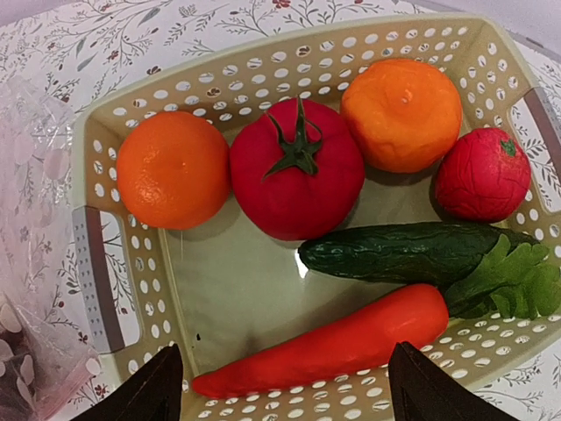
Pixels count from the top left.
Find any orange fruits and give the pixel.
x=172, y=169
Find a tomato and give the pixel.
x=296, y=171
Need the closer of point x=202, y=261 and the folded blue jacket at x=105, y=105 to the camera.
This image doesn't seem to have a folded blue jacket in it.
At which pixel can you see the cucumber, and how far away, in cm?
x=394, y=253, 16 centimeters
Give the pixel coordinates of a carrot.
x=333, y=344
